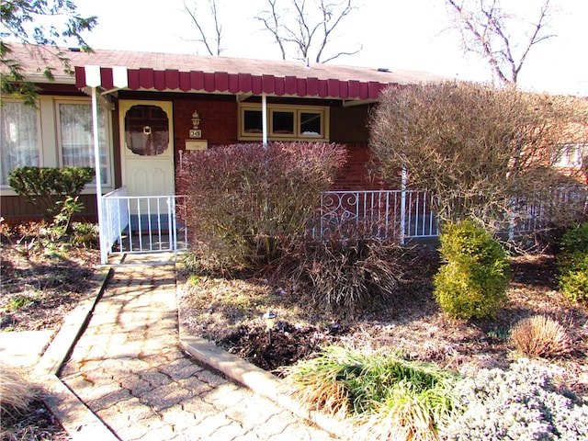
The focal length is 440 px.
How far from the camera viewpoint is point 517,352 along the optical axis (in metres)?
3.56

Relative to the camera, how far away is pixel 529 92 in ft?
16.5

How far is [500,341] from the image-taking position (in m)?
3.84

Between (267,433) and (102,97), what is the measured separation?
6641 millimetres

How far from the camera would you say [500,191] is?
4.94 meters

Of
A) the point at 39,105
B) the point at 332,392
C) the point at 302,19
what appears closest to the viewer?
the point at 332,392

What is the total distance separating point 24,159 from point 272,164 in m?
6.02

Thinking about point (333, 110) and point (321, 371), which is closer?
point (321, 371)

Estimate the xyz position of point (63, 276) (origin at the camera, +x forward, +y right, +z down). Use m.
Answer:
(5.36, -2.82, 0.68)

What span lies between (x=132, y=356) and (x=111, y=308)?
51.7 inches

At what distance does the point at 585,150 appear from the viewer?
199 inches

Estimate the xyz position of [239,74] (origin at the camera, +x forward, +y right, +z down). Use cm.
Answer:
(643, -80, -214)

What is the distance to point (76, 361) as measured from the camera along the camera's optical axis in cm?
340

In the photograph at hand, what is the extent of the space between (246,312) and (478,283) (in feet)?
7.25

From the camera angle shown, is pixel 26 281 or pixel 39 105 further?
pixel 39 105

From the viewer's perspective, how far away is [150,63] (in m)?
8.12

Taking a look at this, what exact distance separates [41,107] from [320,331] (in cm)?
720

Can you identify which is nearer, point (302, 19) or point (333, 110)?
point (333, 110)

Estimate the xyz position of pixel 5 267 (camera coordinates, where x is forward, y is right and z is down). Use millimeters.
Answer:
(5652, -3739, 612)

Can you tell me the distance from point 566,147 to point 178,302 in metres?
4.65

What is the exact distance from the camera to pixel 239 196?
4777 millimetres

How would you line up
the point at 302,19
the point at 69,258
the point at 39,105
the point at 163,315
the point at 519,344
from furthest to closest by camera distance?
the point at 302,19
the point at 39,105
the point at 69,258
the point at 163,315
the point at 519,344

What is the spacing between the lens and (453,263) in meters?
4.14
